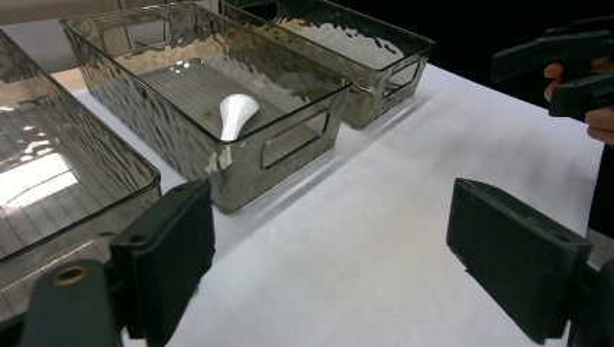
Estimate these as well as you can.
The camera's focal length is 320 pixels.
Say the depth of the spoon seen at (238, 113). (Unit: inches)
13.1 in.

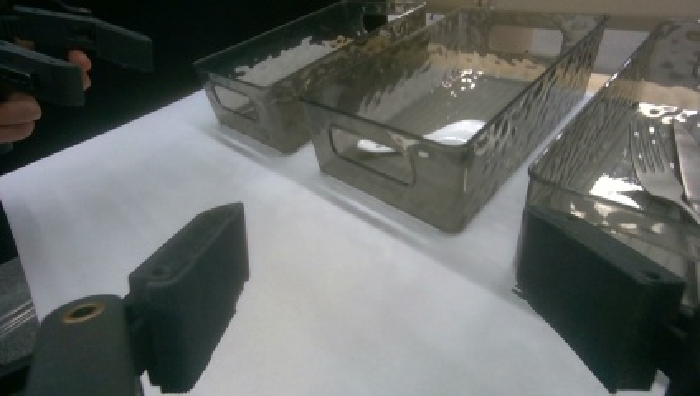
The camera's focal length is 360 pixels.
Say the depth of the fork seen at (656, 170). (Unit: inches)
10.8 in.

